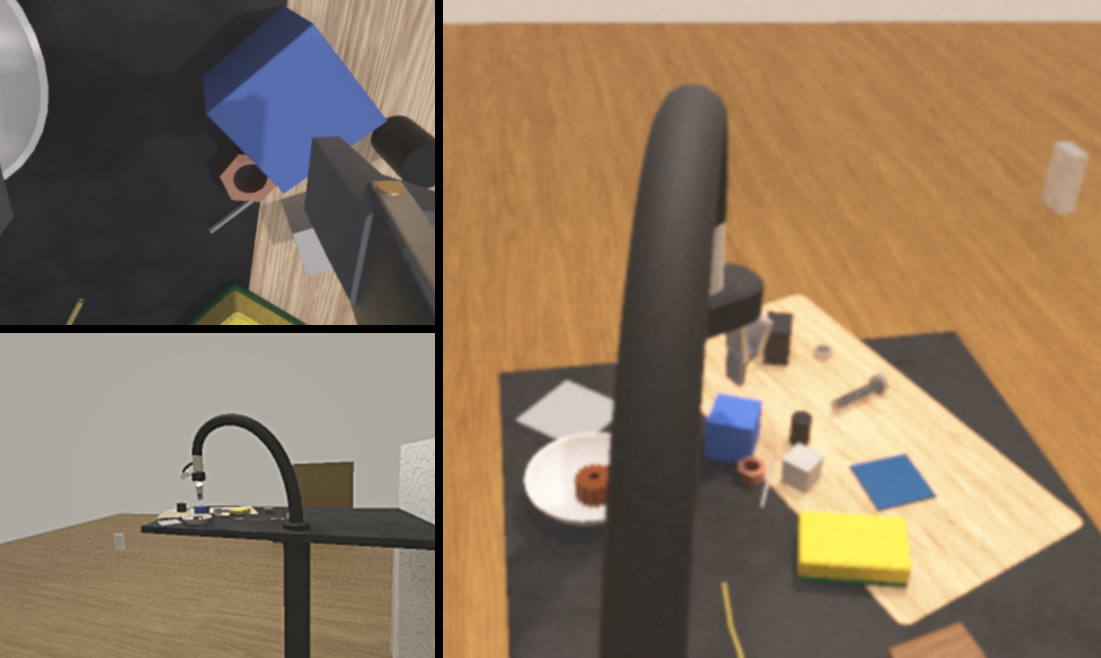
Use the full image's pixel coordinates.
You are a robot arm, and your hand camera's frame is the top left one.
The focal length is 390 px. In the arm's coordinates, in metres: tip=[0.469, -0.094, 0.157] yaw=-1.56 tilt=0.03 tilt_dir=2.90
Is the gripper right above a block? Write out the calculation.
Block: pixel (287, 97)
Going straight down, the gripper lands at: (171, 82)
Error right in the picture ≈ 0.043 m
Error up in the picture ≈ 0.009 m (as if seen from straight overhead; perspective puts the point's pixel below the landing spot)
Picture right, in the arm's axes = (cos(yaw), sin(yaw)) = (cos(-1.56), sin(-1.56)) = (0.011, -1.000)
Picture up, in the arm's axes = (-sin(yaw), cos(yaw)) = (1.000, 0.011)
Move = error right × picture right + error up × picture up = 0.043 × (0.011, -1.000) + 0.009 × (1.000, 0.011) = (0.009, -0.043) m
Goal = tip + move = (0.469, -0.094) + (0.009, -0.043) = (0.478, -0.137) m
Length of the move = √(0.009² + (-0.043)²) = 0.044 m
Lined up (within 0.02 m)? 0.044 ≥ 0.02, so no
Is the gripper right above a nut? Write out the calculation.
Nut: pixel (240, 185)
Going straight down, the gripper lands at: (171, 82)
Error right in the picture ≈ 0.032 m
Error up in the picture ≈ -0.052 m
Picture right, in the arm's axes = (cos(yaw), sin(yaw)) = (cos(-1.56), sin(-1.56)) = (0.011, -1.000)
Picture up, in the arm's axes = (-sin(yaw), cos(yaw)) = (1.000, 0.011)
Move = error right × picture right + error up × picture up = 0.032 × (0.011, -1.000) + (-0.052) × (1.000, 0.011) = (-0.052, -0.033) m
Goal = tip + move = (0.469, -0.094) + (-0.052, -0.033) = (0.417, -0.127) m
Length of the move = √((-0.052)² + (-0.033)²) = 0.062 m
Lined up (within 0.02 m)? 0.062 ≥ 0.02, so no
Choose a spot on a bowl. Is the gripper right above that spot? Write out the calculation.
Bowl: pixel (2, 68)
Going straight down, the gripper lands at: (171, 82)
Error right in the picture ≈ -0.075 m
Error up in the picture ≈ 0.010 m
Picture right, in the arm's axes = (cos(yaw), sin(yaw)) = (cos(-1.56), sin(-1.56)) = (0.011, -1.000)
Picture up, in the arm's axes = (-sin(yaw), cos(yaw)) = (1.000, 0.011)
Move = error right × picture right + error up × picture up = -0.075 × (0.011, -1.000) + 0.010 × (1.000, 0.011) = (0.009, 0.075) m
Goal = tip + move = (0.469, -0.094) + (0.009, 0.075) = (0.478, -0.019) m
Length of the move = √(0.009² + 0.075²) = 0.076 m
Lined up (within 0.02 m)? 0.076 ≥ 0.02, so no
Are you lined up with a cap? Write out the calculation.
Cap: pixel (413, 152)
Going straight down, the gripper lands at: (171, 82)
Error right in the picture ≈ 0.101 m
Error up in the picture ≈ -0.022 m
Picture right, in the arm's axes = (cos(yaw), sin(yaw)) = (cos(-1.56), sin(-1.56)) = (0.011, -1.000)
Picture up, in the arm's axes = (-sin(yaw), cos(yaw)) = (1.000, 0.011)
Move = error right × picture right + error up × picture up = 0.101 × (0.011, -1.000) + (-0.022) × (1.000, 0.011) = (-0.021, -0.101) m
Goal = tip + move = (0.469, -0.094) + (-0.021, -0.101) = (0.448, -0.195) m
Length of the move = √((-0.021)² + (-0.101)²) = 0.103 m
Lined up (within 0.02 m)? 0.103 ≥ 0.02, so no
